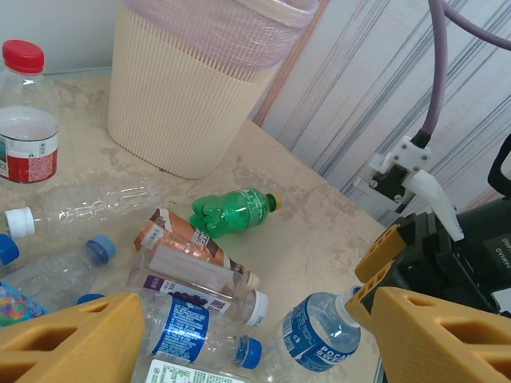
How big is the sideways gap from the hand to the beige bin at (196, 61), and which way? A rough figure will do. Spell it out.
left: seventy-four millimetres
Lateral shift needed to align the end effector with the small green bottle? A rough figure will do. Spell it out.
left: thirty millimetres
Where is the beige bin vertically relative to where my hand is pointing, in the wrist camera image? A rough figure will do. Spell it out.
up: forty-five millimetres
How far should the end effector advance along its axis to be level with the small green bottle? A rough figure will do. Spell it out.
three hundred fourteen millimetres
What is the depth gap between the gripper fingertips and the beige bin, along the approach direction only? A rough figure will do. Spell it out.
three hundred fifty-two millimetres
